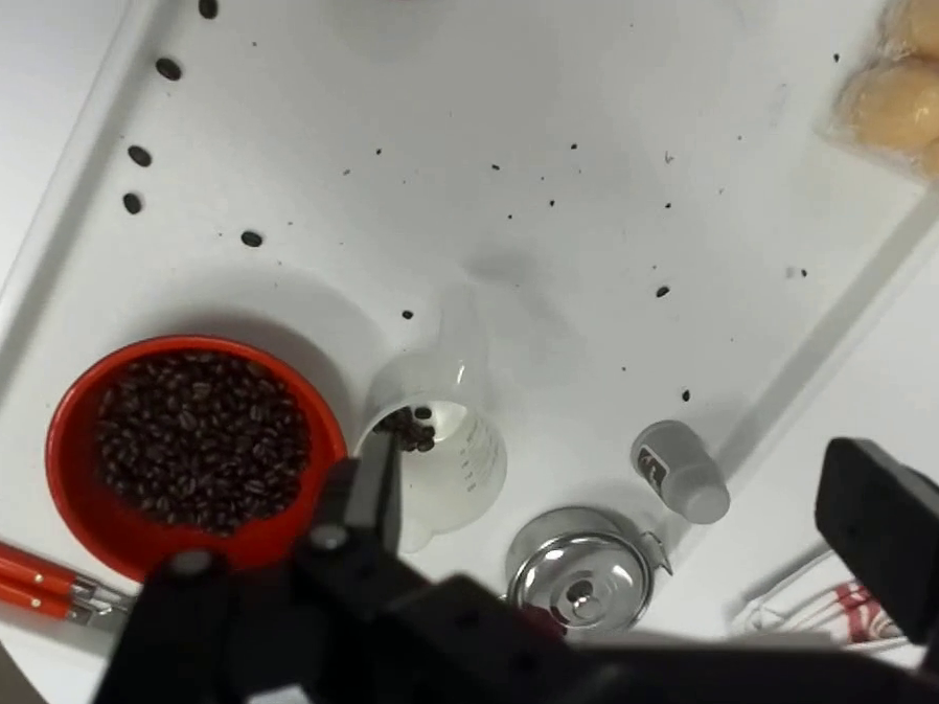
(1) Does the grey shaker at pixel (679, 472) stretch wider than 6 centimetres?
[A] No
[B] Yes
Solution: [A]
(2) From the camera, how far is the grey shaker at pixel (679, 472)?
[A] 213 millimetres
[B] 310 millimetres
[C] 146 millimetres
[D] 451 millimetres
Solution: [D]
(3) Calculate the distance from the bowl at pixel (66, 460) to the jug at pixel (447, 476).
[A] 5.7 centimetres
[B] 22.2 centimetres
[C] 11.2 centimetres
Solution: [B]
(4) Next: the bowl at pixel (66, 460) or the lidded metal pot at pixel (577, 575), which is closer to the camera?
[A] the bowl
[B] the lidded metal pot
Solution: [A]
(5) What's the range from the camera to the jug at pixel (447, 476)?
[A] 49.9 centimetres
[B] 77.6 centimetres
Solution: [A]
